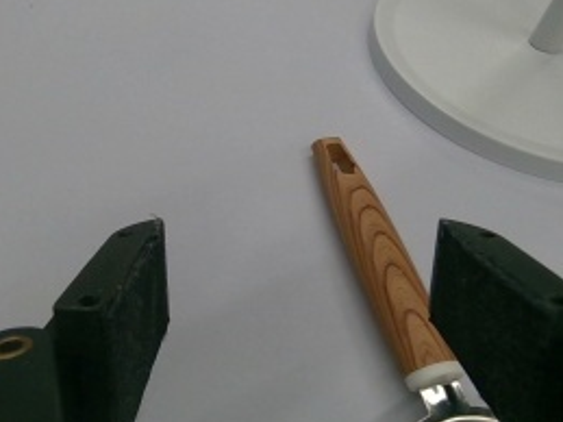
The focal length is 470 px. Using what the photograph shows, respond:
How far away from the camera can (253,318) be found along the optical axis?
179 millimetres

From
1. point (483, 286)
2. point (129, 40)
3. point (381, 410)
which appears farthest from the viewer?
point (129, 40)

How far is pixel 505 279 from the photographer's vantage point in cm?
8.0

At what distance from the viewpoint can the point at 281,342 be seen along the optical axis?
17.4 cm

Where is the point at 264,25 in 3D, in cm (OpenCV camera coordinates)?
(-1.2, -11.8, 30.3)

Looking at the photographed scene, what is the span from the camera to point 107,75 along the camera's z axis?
260 mm

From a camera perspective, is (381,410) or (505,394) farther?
(381,410)

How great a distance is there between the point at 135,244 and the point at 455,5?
31.2cm

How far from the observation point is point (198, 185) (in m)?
0.217

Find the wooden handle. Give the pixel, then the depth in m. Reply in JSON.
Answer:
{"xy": [377, 259], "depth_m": 0.180}

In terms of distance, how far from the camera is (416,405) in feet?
0.541

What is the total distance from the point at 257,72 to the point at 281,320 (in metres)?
0.153

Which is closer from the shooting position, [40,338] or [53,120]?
[40,338]

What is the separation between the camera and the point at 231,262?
7.62 inches

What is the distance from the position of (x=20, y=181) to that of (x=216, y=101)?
10.6 cm

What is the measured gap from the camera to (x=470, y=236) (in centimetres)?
9.5

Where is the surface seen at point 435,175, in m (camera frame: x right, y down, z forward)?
(0.074, -0.017, 0.235)

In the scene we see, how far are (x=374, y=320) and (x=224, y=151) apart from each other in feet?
0.352
